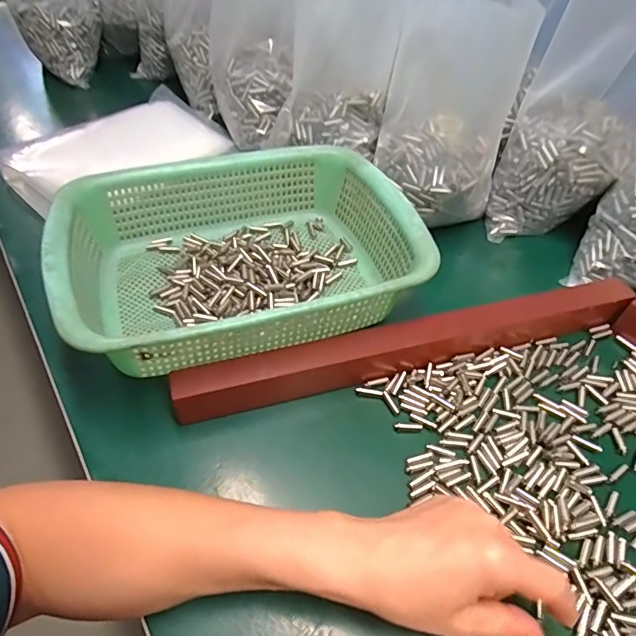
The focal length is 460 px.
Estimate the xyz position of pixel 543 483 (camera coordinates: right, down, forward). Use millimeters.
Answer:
(158, 117, 326)

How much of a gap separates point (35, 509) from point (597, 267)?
50.2cm

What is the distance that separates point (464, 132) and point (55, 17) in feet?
1.927

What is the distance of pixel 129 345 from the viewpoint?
295mm

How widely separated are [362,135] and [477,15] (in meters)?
0.141

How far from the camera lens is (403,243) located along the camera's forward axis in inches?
16.12

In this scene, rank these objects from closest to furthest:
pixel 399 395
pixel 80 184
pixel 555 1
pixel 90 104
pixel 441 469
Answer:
pixel 441 469, pixel 399 395, pixel 80 184, pixel 555 1, pixel 90 104

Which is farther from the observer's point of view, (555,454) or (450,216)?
(450,216)

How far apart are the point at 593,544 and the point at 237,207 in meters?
0.416

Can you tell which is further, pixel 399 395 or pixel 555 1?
pixel 555 1

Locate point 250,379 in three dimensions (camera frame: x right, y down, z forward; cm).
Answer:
(-5.0, 4.5, 33.3)

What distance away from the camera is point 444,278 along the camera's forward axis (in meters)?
0.558

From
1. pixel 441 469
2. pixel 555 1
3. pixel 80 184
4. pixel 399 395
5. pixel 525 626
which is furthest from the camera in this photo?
pixel 555 1

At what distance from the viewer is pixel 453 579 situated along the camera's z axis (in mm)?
229

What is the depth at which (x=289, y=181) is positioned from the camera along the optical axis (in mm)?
495

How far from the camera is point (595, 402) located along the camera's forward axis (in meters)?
0.377

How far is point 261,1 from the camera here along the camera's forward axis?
0.555 meters

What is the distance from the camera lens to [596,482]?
1.083 feet

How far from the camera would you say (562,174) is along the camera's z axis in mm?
467

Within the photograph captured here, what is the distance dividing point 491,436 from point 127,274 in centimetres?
34.9

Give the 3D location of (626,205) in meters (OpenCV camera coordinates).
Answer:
(0.279, -0.101, 0.439)

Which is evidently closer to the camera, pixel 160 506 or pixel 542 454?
pixel 160 506

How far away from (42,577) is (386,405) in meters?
0.250
